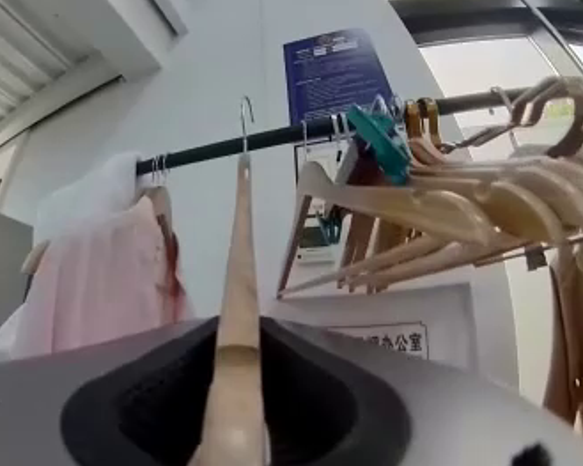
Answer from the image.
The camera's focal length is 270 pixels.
From the viewpoint of this photo, pixel (39, 39) is 87.6 cm away.
Straight-line distance, pixel (238, 121) to pixel (404, 82): 51.6 cm.
Judging by eye, pixel (404, 82) is 67.8 cm from the camera.
